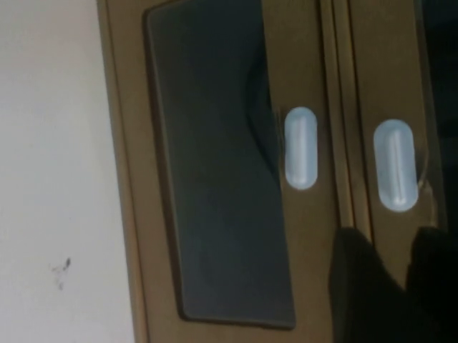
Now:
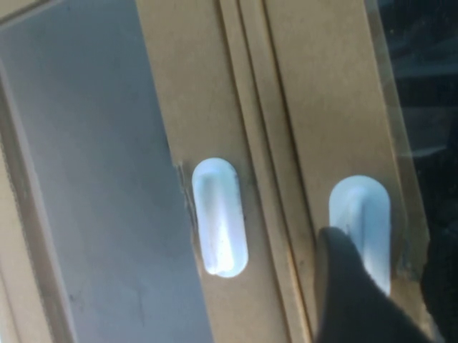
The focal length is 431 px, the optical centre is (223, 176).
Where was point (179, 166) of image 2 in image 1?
[277, 111]
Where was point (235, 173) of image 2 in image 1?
[315, 118]
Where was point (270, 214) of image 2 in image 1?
[337, 148]
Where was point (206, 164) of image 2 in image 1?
[296, 111]
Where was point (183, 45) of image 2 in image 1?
[290, 30]
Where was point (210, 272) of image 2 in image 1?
[289, 184]
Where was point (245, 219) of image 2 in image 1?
[318, 151]
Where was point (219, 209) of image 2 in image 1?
[302, 142]
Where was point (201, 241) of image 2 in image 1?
[285, 164]
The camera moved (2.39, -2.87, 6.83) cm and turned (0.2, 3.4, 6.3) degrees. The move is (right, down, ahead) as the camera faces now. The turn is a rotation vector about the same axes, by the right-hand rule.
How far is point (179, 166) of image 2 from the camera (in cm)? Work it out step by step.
Same point in image 1: (277, 111)
Lens distortion: small
Corrected for the turn = (277, 111) rotated by (-0.2, -3.4, -6.3) degrees = (244, 109)
Parallax in x = 244 − 179 = 65 px
Pixels from centre = 244 − 223 = 21 px
Depth = (focal length × move right − pixels from centre × move ahead) / parallax = (431 × 2.39 − 21 × 6.83) / 65 = (1030.09 − 143.43) / 65 = 886.66 / 65 = 13.6 cm
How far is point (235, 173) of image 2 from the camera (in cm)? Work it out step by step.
Same point in image 1: (315, 118)
Lens distortion: small
Corrected for the turn = (315, 118) rotated by (-0.2, -3.4, -6.3) degrees = (282, 112)
Parallax in y = 112 − 173 = -61 px
Pixels from centre = 112 − 176 = -64 px
Depth = (focal length × move down − pixels from centre × move ahead) / parallax = (431 × (-2.87) − (-64) × 6.83) / (-61) = (-1236.97 − (-437.12)) / (-61) = -799.85 / (-61) = 13.1 cm
